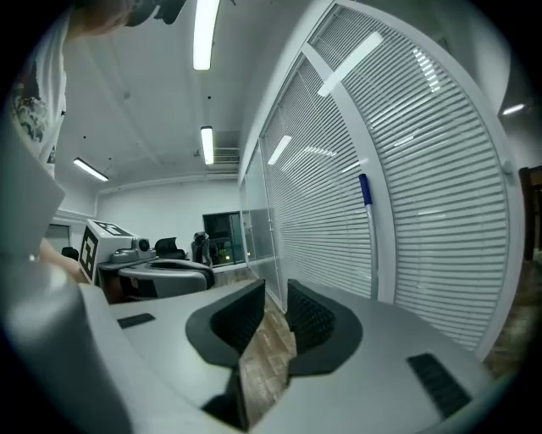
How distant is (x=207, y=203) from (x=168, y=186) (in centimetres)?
148.7

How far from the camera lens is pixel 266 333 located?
1.191m

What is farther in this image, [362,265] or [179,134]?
[179,134]

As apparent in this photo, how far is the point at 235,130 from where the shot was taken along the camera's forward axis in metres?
2.919

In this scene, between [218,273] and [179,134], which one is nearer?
[179,134]

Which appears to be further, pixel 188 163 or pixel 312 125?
pixel 188 163

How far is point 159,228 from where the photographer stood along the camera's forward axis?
3.317 meters

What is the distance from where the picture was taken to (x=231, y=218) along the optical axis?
14.578ft

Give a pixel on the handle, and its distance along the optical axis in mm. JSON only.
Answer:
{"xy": [373, 243], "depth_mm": 436}

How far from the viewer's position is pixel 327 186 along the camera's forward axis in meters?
0.712

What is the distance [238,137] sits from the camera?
3.236 m

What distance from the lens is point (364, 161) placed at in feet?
1.532

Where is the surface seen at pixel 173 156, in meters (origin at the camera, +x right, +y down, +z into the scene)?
(-2.980, -1.837, 3.008)

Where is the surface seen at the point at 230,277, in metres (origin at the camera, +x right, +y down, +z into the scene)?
(-1.194, 1.663, 3.290)

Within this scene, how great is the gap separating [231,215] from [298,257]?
3776 millimetres

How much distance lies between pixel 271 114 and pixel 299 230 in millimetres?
1339

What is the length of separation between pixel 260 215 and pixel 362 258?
5.544 ft

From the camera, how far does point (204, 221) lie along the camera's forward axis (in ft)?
13.103
